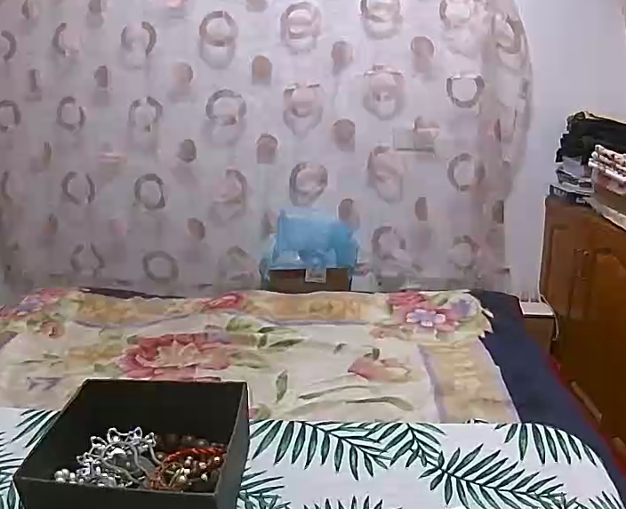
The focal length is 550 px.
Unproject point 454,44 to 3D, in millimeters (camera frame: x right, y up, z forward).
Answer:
(581, 840, 2025)

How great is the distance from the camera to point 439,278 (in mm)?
2210

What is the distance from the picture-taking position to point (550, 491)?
0.344 meters

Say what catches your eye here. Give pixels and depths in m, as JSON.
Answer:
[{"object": "circle-patterned curtain", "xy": [249, 113], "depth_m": 2.113}, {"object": "bed", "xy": [231, 344], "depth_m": 1.273}]

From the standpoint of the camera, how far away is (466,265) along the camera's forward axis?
2.194 metres

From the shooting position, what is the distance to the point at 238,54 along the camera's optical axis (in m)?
2.059

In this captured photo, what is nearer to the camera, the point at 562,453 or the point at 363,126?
the point at 562,453

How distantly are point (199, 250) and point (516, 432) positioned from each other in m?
1.921

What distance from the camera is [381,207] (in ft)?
7.180

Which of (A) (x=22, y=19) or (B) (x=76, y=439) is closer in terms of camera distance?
(B) (x=76, y=439)

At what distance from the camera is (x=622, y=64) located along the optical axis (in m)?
1.998

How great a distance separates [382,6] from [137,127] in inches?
42.93

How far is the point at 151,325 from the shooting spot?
1406 millimetres

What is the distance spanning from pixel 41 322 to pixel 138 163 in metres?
0.970

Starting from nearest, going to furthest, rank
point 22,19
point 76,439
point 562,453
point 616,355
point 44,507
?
point 44,507, point 76,439, point 562,453, point 616,355, point 22,19

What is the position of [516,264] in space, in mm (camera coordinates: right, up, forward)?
(866, -13, 2232)

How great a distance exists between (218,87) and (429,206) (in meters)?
0.941

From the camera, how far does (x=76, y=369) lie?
3.766ft
